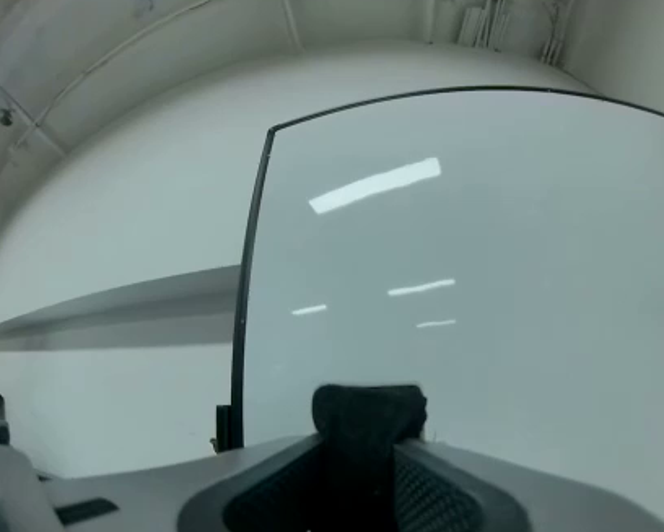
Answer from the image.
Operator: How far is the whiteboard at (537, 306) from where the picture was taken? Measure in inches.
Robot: 8.9 inches
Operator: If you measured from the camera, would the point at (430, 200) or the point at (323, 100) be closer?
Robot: the point at (430, 200)
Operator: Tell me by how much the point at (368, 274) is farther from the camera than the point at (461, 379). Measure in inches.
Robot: 3.7 inches
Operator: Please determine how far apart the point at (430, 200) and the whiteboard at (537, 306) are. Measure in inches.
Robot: 8.0 inches
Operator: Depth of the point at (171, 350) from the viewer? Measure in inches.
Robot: 27.2 inches
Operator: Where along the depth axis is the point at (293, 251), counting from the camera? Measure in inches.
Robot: 14.6 inches
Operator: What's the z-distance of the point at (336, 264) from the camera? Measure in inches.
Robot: 13.3 inches
